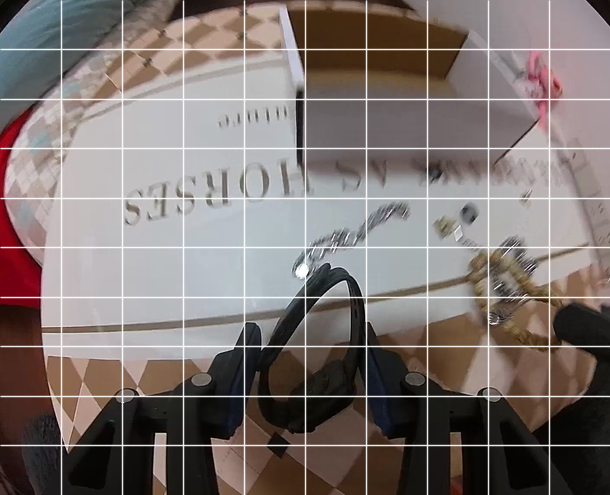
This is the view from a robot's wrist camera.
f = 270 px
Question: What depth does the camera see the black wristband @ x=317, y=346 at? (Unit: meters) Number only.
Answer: 0.146

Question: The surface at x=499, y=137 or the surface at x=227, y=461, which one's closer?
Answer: surface at x=227, y=461

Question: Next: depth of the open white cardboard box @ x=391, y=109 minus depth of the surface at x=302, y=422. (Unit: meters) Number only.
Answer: 0.037

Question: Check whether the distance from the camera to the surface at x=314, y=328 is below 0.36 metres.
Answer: Yes.

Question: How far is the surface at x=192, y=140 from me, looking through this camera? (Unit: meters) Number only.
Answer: 0.185

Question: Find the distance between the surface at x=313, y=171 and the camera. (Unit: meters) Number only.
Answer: 0.178

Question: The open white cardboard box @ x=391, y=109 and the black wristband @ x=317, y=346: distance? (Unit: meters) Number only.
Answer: 0.145

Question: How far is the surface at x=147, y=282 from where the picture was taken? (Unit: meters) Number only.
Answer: 0.154

